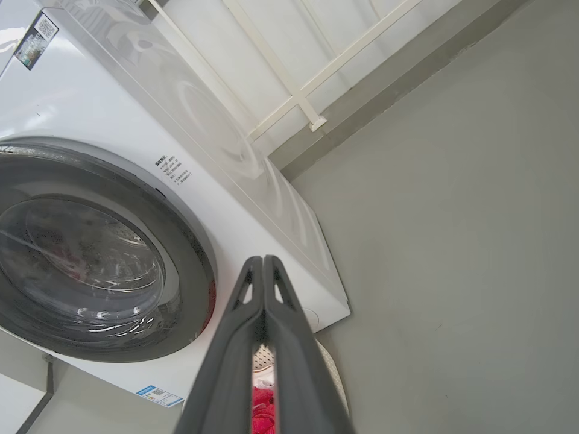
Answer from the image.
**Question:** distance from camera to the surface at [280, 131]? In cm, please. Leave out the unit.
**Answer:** 145.0

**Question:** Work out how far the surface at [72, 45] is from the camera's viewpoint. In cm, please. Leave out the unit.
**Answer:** 33.5

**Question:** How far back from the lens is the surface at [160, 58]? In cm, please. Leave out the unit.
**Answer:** 57.0

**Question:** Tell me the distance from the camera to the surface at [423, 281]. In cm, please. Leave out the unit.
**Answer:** 62.5

